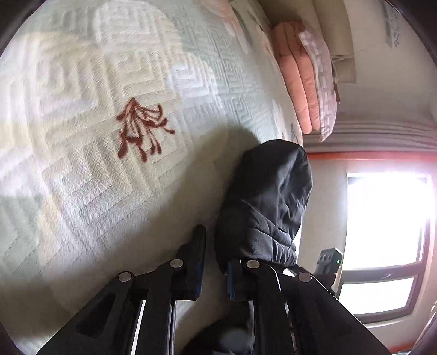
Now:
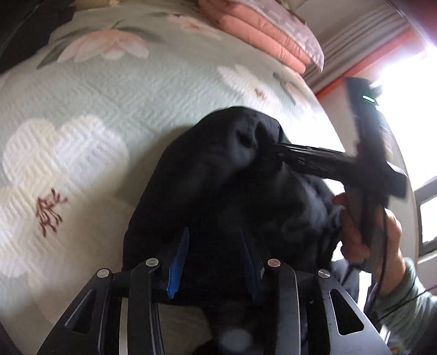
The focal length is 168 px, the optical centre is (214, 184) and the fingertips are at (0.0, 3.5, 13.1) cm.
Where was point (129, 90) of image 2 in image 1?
[235, 75]
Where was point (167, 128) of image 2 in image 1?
[247, 130]
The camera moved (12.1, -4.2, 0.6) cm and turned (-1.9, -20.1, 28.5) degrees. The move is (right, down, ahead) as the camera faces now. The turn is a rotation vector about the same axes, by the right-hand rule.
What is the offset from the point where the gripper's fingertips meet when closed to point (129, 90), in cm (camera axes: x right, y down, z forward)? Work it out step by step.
Match in image 1: (235, 75)
Lens distortion: too large to triangulate
Depth by eye: about 16.5 cm
Right of the camera: about -10.6 cm
Down from the camera: about -11.7 cm
From the fingertips = (right, down, depth) - fingertips = (-10.6, -11.7, 16.5) - (0.0, 3.5, 13.1) = (-10.6, -15.2, 3.4) cm
Would the fingertips close on that exact spot? no
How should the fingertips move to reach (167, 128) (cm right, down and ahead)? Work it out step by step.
Match in image 1: (247, 130)
Lens distortion: small
With the camera's turn undone = (247, 130) rotated by (1.9, 20.1, -28.5) degrees = (276, 92)
Parallax in x = 276 - 167 = 109 px
Pixels from centre = 276 - 214 = 62 px
Depth = (focal length * move right - pixels from centre * move ahead) / parallax = (168 * 12.1 - 62 * 0.6) / 109 = (2032.8 - 37.2) / 109 = 1995.6 / 109 = 18.3 cm
Right of the camera: about -5.6 cm
Down from the camera: about -6.6 cm
From the fingertips = (right, down, depth) - fingertips = (-5.6, -6.6, 18.3) - (0.0, 3.5, 13.1) = (-5.6, -10.1, 5.2) cm
Would the fingertips close on that exact spot? no
